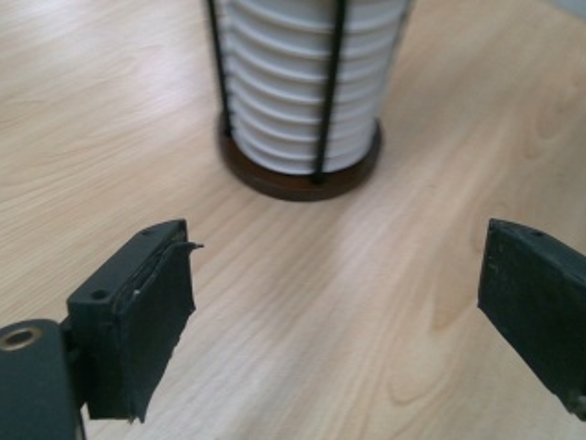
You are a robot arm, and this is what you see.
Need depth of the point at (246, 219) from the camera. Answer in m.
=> approx. 0.223 m
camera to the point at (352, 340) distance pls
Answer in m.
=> approx. 0.188 m
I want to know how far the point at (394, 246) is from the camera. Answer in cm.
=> approx. 22.0 cm
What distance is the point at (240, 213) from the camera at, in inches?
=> approx. 8.9 in
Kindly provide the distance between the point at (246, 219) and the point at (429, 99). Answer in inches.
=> approx. 6.9 in
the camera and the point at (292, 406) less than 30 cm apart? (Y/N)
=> Y
